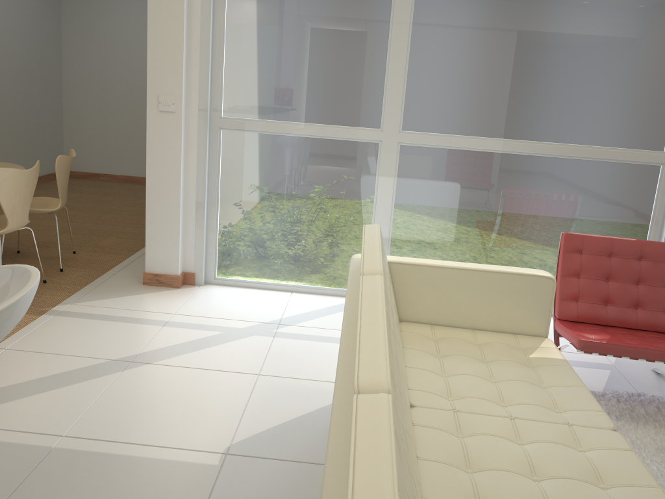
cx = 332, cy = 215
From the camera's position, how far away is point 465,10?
3.91 metres

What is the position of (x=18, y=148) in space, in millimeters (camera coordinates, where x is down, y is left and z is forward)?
(-857, 4016, 7353)

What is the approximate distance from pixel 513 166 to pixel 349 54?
141 cm

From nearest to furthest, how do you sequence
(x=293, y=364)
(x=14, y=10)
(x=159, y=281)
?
(x=293, y=364)
(x=159, y=281)
(x=14, y=10)

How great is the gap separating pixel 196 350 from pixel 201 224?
121cm

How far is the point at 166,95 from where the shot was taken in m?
4.00

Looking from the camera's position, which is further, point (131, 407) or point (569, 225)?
point (569, 225)

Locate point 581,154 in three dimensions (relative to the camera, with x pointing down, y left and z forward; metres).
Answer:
(-0.43, -1.75, 4.04)

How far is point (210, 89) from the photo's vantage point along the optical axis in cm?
411

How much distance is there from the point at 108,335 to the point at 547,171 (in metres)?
3.12

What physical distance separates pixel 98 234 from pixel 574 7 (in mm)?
4539

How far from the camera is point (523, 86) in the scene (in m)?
3.99

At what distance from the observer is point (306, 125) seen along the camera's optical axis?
4134 millimetres

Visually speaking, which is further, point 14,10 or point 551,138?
point 14,10

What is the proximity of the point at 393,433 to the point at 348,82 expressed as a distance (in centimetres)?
333

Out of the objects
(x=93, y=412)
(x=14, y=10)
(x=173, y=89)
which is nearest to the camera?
(x=93, y=412)

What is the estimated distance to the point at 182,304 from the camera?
3.97 m

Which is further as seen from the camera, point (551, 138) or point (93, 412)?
point (551, 138)

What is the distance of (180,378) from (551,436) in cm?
185

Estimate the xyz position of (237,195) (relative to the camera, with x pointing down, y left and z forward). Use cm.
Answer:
(-15, 71, 428)

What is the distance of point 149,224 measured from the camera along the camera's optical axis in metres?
4.20

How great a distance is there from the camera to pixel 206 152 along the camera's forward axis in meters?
4.16

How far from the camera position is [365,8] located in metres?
3.95
